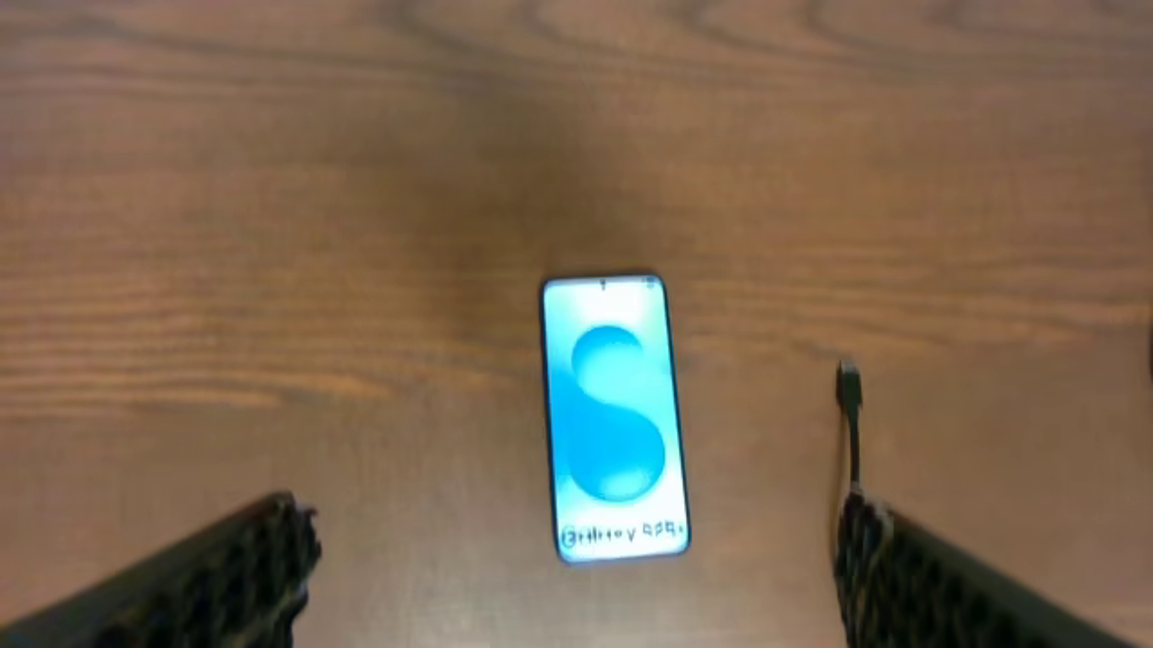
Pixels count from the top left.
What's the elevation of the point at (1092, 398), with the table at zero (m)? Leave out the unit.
0.000
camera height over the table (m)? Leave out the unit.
0.341
